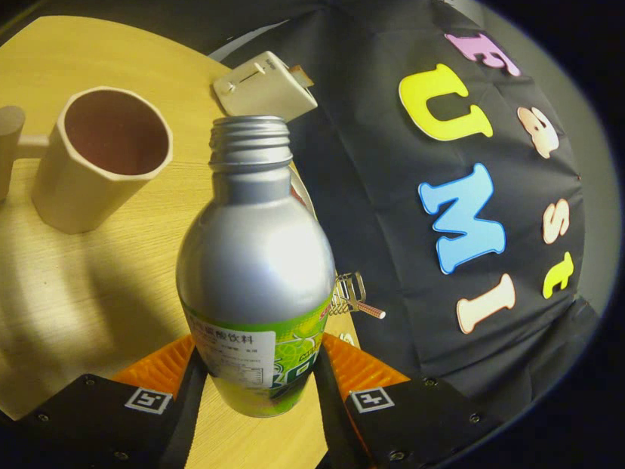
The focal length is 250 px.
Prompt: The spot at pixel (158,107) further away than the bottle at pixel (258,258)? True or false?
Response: True.

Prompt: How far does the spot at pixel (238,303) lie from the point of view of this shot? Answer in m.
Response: Approx. 0.071 m.

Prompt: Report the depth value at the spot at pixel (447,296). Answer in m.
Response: Approx. 0.710 m.

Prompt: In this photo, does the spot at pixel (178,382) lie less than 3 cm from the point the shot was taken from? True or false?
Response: False.

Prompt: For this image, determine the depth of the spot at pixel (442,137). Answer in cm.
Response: Approx. 64.4 cm.

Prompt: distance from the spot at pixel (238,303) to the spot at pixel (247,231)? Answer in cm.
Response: Approx. 2.6 cm.

